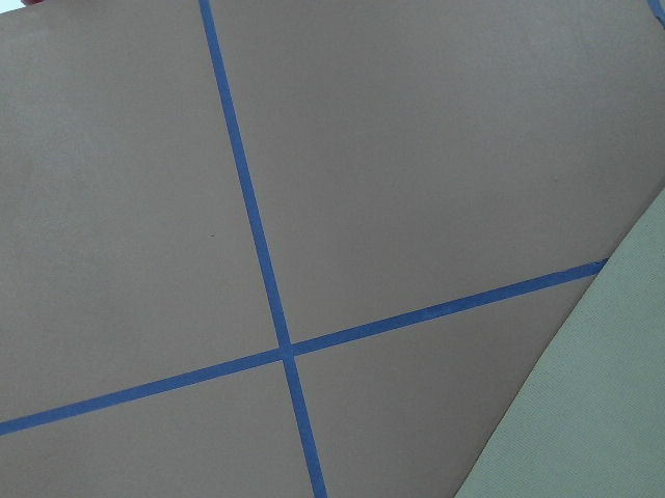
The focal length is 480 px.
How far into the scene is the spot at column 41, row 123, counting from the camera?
45.5 centimeters
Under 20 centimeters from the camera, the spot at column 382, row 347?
no
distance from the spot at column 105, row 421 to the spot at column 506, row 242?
36.2 centimeters
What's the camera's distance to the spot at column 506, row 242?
40.2 centimeters
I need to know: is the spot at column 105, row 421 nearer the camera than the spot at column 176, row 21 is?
yes
